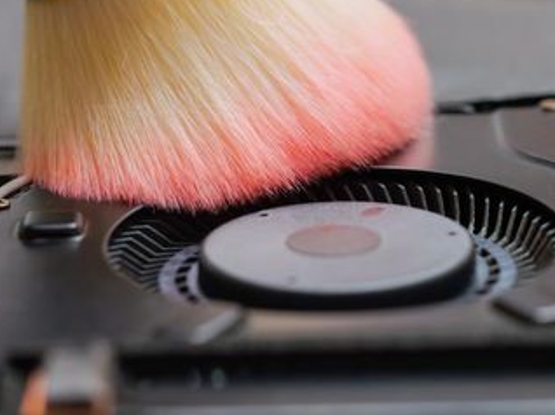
Operator: What's the overall length of the fan hub?
Robot: Around 22 mm.
